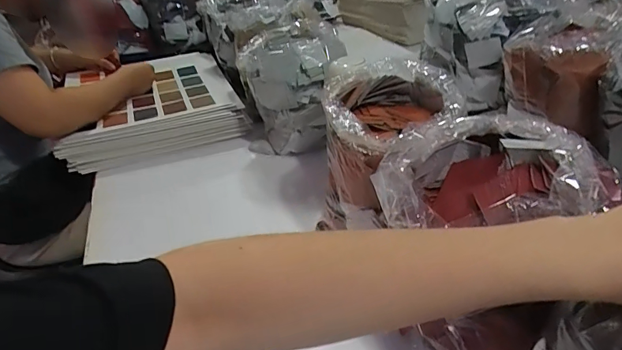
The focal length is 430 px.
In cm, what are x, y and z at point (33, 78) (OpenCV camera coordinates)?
(-52.1, -18.2, 81.4)

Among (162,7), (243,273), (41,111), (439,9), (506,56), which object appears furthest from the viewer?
(162,7)

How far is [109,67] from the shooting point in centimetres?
117.7

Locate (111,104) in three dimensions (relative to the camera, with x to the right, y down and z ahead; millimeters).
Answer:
(-439, -154, 952)

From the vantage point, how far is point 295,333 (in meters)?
0.241

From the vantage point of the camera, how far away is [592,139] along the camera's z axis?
68.5 centimetres

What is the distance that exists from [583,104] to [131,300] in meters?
0.703

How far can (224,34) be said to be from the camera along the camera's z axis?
3.875 feet

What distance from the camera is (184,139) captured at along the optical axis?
0.910 meters

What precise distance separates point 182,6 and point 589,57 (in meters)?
1.077

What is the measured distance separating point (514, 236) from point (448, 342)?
0.593ft

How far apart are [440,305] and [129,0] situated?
1398 millimetres

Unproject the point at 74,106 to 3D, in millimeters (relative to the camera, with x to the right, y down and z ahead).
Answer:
(-478, -138, 878)

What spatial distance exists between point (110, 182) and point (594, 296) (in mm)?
833

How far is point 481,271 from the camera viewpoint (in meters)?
0.245

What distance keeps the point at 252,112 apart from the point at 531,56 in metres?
0.646

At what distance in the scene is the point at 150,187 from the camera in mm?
865

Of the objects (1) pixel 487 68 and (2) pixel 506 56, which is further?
(1) pixel 487 68

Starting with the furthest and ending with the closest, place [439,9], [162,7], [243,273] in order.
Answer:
[162,7] → [439,9] → [243,273]

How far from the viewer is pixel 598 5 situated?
1.326 meters

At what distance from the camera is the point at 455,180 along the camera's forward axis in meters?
0.439

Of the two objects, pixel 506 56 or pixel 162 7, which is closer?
pixel 506 56
